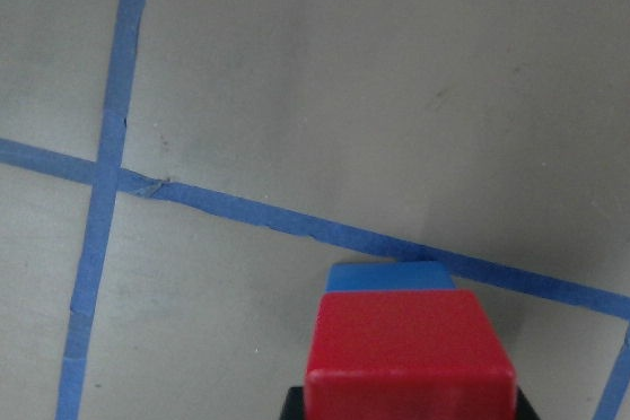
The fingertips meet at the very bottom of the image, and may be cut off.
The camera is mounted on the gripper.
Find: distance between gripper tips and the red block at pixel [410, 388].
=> Approx. 1.4 in.
